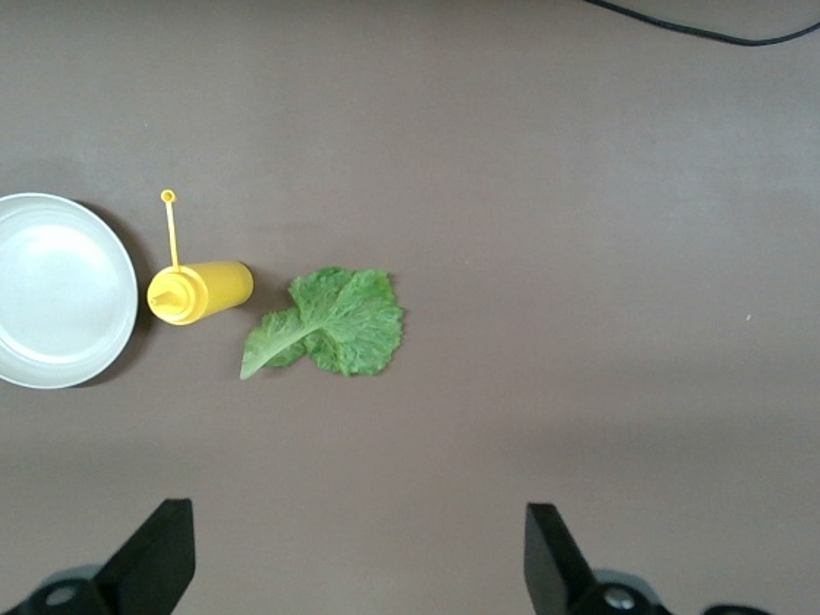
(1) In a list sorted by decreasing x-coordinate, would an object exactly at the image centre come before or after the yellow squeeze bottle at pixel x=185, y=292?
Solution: Before
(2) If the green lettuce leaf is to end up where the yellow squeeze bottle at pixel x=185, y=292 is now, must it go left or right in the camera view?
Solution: Left
